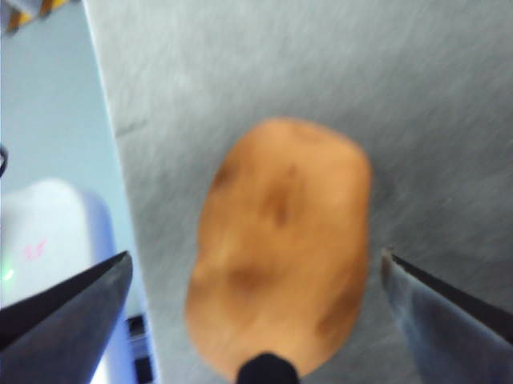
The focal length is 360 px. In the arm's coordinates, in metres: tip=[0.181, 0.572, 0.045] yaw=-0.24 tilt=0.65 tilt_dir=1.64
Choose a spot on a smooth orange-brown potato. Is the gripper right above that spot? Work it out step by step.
Smooth orange-brown potato: at (276, 284)
Going straight down, the gripper lands at: (262, 260)
Offset right in the picture ≈ 0.010 m
Offset up in the picture ≈ -0.008 m
Picture right, in the arm's axes = (cos(yaw), sin(yaw)) = (cos(-0.24), sin(-0.24)) = (0.971, -0.238)
Picture up, in the arm's axes = (-sin(yaw), cos(yaw)) = (0.238, 0.971)
Move = offset right × picture right + offset up × picture up = 0.010 × (0.971, -0.238) + (-0.008) × (0.238, 0.971) = (0.008, -0.010) m
Target = tip + move = (0.181, 0.572) + (0.008, -0.010) = (0.189, 0.562) m
Distance to move = √(0.008² + (-0.010)²) = 0.013 m
Lined up (within 0.02 m)? 0.013 < 0.02, so yes
